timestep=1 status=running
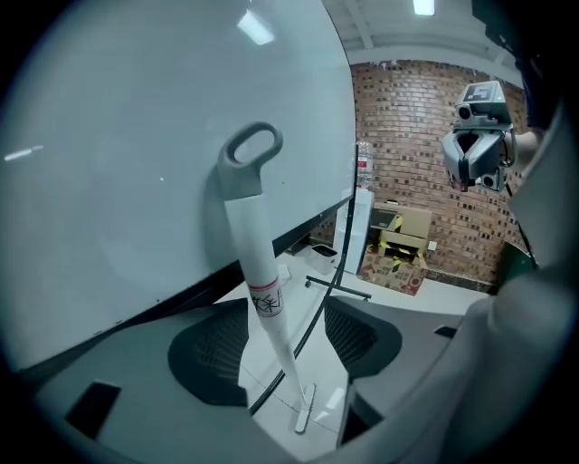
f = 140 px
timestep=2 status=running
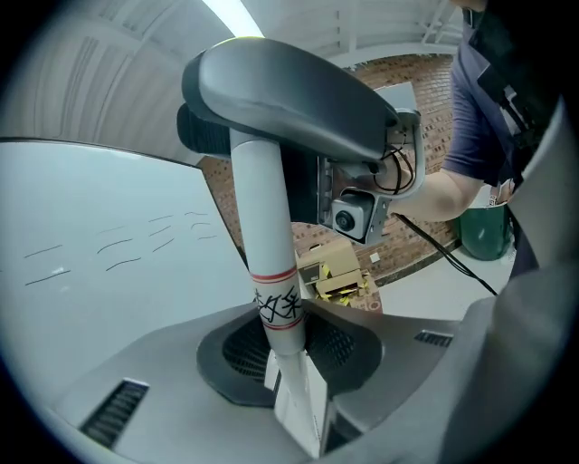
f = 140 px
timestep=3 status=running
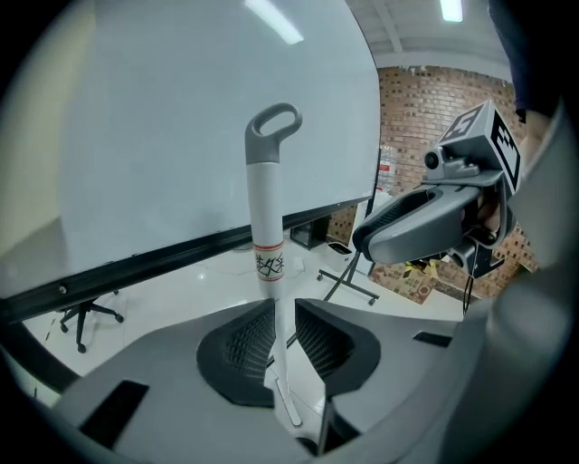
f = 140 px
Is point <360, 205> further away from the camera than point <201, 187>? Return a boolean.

True

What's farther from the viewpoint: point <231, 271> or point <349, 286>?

point <231, 271>

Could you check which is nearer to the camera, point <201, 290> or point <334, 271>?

point <201, 290>

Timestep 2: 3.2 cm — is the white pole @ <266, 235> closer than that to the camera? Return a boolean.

False

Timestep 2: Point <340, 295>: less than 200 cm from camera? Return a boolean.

True

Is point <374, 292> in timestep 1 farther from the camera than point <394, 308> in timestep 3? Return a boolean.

True

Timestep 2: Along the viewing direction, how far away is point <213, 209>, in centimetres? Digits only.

77.2

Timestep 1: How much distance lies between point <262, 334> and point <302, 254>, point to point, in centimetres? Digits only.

110.0

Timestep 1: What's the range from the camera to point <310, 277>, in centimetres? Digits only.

118.1

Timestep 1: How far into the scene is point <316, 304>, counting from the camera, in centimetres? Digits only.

99.4

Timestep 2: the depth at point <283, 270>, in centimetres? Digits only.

6.7

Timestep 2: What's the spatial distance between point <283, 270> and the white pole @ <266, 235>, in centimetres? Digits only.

2.0

